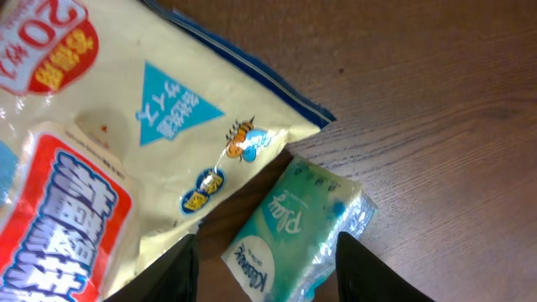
How big is the sideways gap from the hand to the packet @ (146, 121), and which way?
4.3 cm to the left

For alignment with the packet @ (146, 121), how much vertical motion in the tool frame does the gripper need?
3.9 cm up

From the fingertips, how far forward (along the gripper axis) is the packet @ (146, 121)?
2.1 cm

